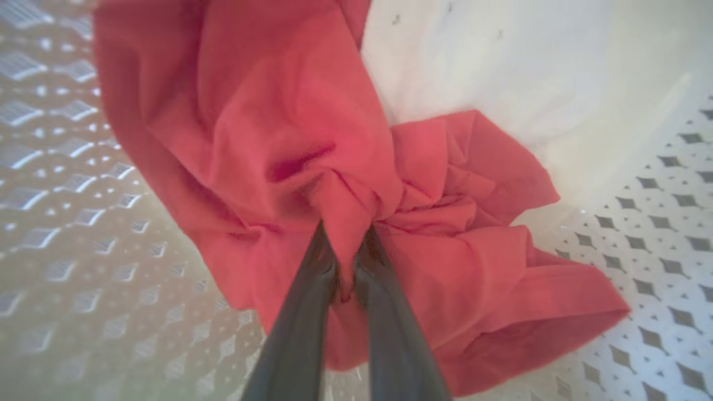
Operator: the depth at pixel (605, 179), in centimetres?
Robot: 13.7 cm
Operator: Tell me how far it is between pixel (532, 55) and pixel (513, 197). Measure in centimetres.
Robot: 6.7 cm
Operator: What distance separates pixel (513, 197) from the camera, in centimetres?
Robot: 13.8 cm
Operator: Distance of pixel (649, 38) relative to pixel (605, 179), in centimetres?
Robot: 6.6 cm
